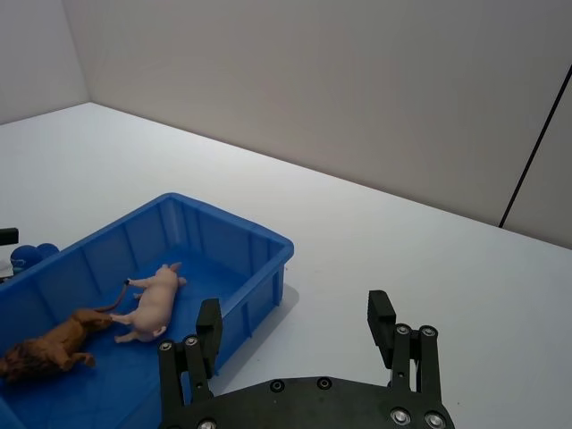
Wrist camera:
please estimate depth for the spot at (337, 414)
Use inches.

about 4.0 inches

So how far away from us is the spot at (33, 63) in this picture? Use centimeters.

about 75.8 centimeters

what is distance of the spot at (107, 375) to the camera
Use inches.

about 11.7 inches

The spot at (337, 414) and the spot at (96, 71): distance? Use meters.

about 0.965 meters

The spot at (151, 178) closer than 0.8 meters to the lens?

yes

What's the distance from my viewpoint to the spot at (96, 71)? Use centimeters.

about 84.1 centimeters

